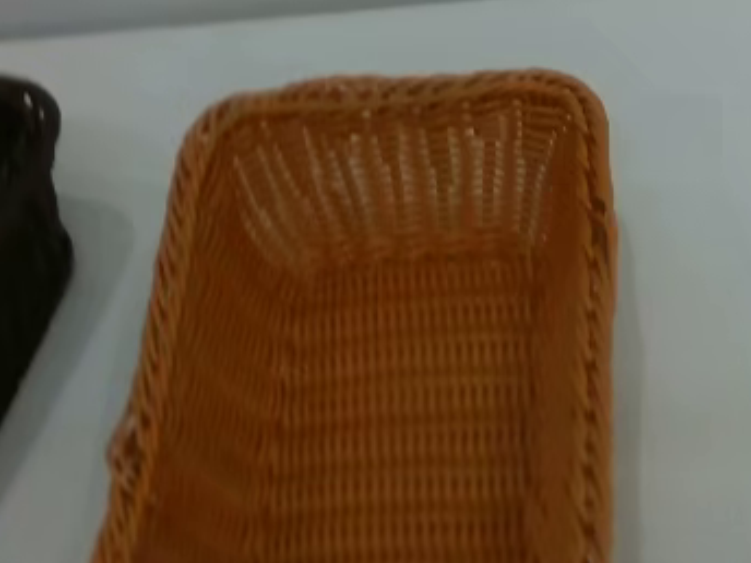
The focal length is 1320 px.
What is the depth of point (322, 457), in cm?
60.7
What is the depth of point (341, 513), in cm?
58.7
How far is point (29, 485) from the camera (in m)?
0.637
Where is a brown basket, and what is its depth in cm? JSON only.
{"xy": [356, 522], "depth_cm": 58.3}
